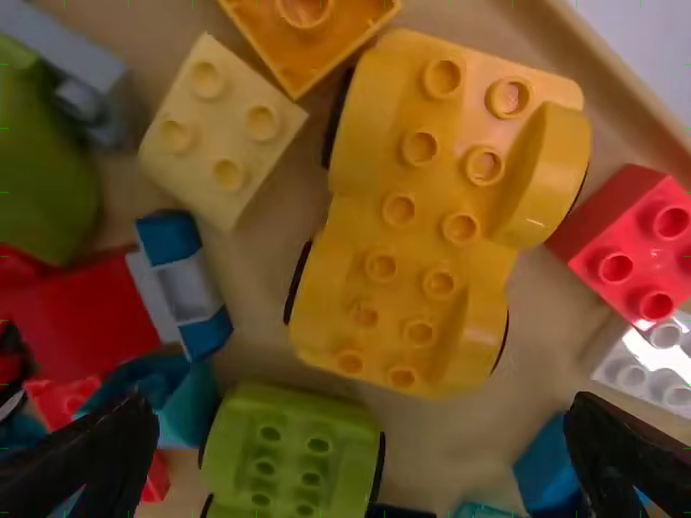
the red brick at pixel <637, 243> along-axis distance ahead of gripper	2.8 cm
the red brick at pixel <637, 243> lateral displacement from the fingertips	Right: 7.2 cm
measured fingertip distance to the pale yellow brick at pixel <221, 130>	7.8 cm
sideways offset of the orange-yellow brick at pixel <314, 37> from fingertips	Left: 1.0 cm
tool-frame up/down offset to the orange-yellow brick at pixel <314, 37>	Up: 7.7 cm
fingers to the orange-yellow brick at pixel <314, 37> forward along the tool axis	3.9 cm
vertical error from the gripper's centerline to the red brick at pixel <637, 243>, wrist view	Up: 3.0 cm
